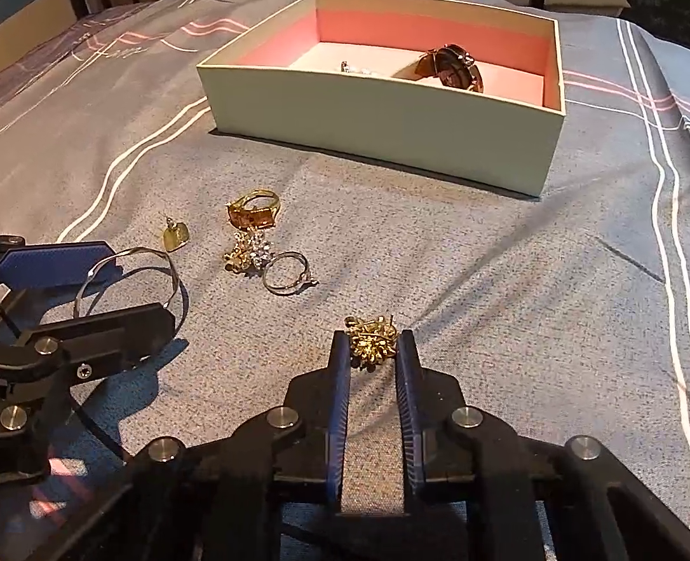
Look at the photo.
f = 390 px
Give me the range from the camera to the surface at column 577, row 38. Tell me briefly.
27.0cm.

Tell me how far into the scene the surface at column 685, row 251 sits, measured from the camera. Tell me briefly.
Around 14.0cm.

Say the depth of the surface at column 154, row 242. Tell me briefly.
Estimated at 17.1cm.

